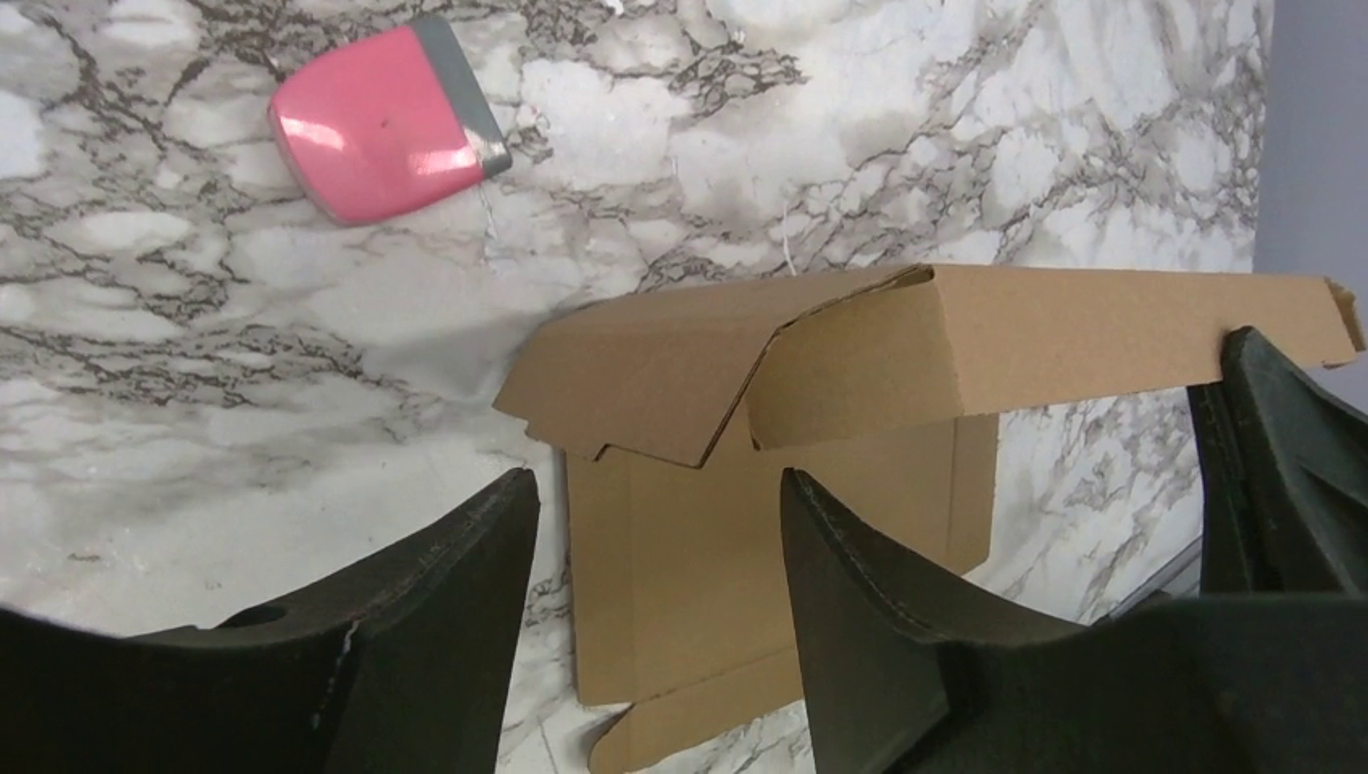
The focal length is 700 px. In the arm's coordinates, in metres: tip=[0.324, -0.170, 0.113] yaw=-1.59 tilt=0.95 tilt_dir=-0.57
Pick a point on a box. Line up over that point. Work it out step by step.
Box: pixel (842, 374)
Going straight down, the gripper lands at: (489, 427)
Error right in the picture ≈ 0.030 m
Error up in the picture ≈ 0.024 m
Picture right, in the arm's axes = (cos(yaw), sin(yaw)) = (cos(-1.59), sin(-1.59)) = (-0.019, -1.000)
Picture up, in the arm's axes = (-sin(yaw), cos(yaw)) = (1.000, -0.019)
Move = error right * picture right + error up * picture up = 0.030 * (-0.019, -1.000) + 0.024 * (1.000, -0.019) = (0.023, -0.030) m
New position = tip + move = (0.324, -0.170) + (0.023, -0.030) = (0.347, -0.200) m
Distance to move = sqrt(0.023^2 + (-0.030)^2) = 0.038 m
Lined up already (within 0.02 m)? 0.038 >= 0.02, so no
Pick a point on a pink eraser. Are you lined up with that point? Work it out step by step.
Pink eraser: pixel (383, 120)
Going straight down, the gripper lands at: (489, 427)
Error right in the picture ≈ -0.035 m
Error up in the picture ≈ 0.086 m
Picture right, in the arm's axes = (cos(yaw), sin(yaw)) = (cos(-1.59), sin(-1.59)) = (-0.019, -1.000)
Picture up, in the arm's axes = (-sin(yaw), cos(yaw)) = (1.000, -0.019)
Move = error right * picture right + error up * picture up = -0.035 * (-0.019, -1.000) + 0.086 * (1.000, -0.019) = (0.087, 0.033) m
New position = tip + move = (0.324, -0.170) + (0.087, 0.033) = (0.411, -0.137) m
Distance to move = sqrt(0.087^2 + 0.033^2) = 0.093 m
Lined up (within 0.02 m)? 0.093 >= 0.02, so no
